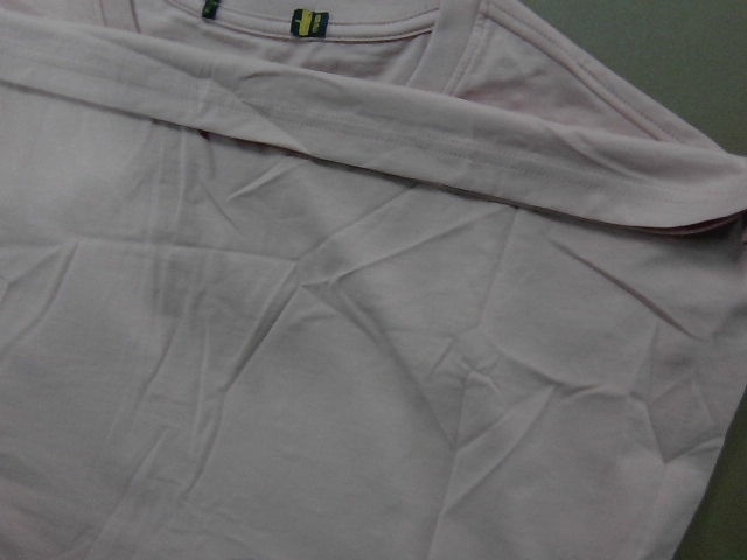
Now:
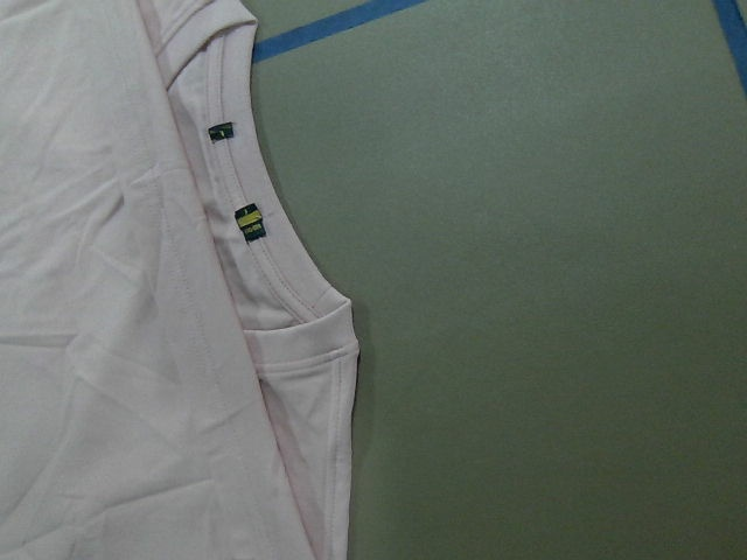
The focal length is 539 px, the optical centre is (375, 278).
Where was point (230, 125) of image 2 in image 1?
out of view
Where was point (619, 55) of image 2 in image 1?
out of view
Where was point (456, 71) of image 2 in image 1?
out of view
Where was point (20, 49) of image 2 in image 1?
out of view
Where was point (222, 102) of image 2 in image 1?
out of view
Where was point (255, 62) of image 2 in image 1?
out of view
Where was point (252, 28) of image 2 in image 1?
out of view
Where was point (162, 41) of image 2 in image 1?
out of view
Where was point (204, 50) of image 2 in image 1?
out of view
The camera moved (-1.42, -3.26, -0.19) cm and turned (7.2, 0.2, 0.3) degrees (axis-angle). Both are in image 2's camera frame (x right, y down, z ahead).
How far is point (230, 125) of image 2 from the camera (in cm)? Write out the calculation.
In image 1: out of view, so can't triangulate
Depth by eye ≈ 27.2 cm
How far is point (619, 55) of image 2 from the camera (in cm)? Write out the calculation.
In image 1: out of view, so can't triangulate
Depth by eye ≈ 24.3 cm
